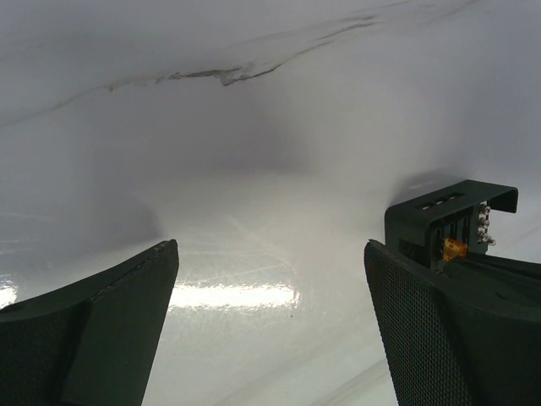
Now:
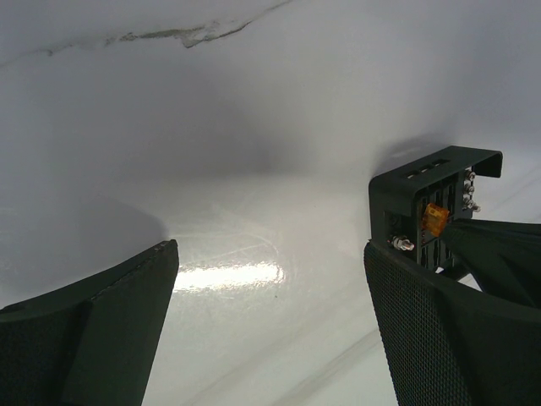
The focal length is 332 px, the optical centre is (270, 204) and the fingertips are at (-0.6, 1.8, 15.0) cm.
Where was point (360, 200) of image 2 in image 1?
[376, 229]
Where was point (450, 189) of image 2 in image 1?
[465, 222]
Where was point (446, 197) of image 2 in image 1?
[461, 229]
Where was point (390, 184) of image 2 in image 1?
[405, 214]
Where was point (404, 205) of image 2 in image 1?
[418, 234]
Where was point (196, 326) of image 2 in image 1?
[215, 339]
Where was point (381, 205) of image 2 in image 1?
[396, 234]
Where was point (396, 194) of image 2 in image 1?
[411, 224]
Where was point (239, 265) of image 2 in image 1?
[259, 283]
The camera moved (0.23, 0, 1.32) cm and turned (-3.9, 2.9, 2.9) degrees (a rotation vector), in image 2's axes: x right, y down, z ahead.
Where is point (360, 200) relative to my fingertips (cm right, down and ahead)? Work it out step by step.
Same point in image 1: (376, 229)
Lens distortion: small
With the camera's turn undone = (376, 229) rotated by (3.9, -2.9, -2.9) degrees = (358, 201)
Shift in x = 358 - 360 = -2 px, too small to triangulate
Estimated depth: about 20.9 cm
Right of the camera = (x - centre x) * depth / focal length = (360 - 270) * 20.9 / 332 = 5.7 cm
Down from the camera = (y - centre y) * depth / focal length = (200 - 204) * 20.9 / 332 = -0.3 cm
Offset = (right, down, depth) - fingertips = (5.7, -0.3, 20.9) - (-0.6, 1.8, 15.0) = (6.3, -2.1, 5.9) cm
Between the fingers? no
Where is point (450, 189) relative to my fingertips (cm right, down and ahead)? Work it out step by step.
Same point in image 1: (465, 222)
Lens distortion: small
With the camera's turn undone = (465, 222) rotated by (3.9, -2.9, -2.9) degrees = (443, 190)
Shift in x = 443 - 450 = -7 px, too small to triangulate
Estimated depth: about 21.1 cm
Right of the camera: about 11.6 cm
Down from the camera: about -0.9 cm
Offset = (right, down, depth) - fingertips = (11.6, -0.9, 21.1) - (-0.6, 1.8, 15.0) = (12.2, -2.7, 6.1) cm
Between the fingers? no
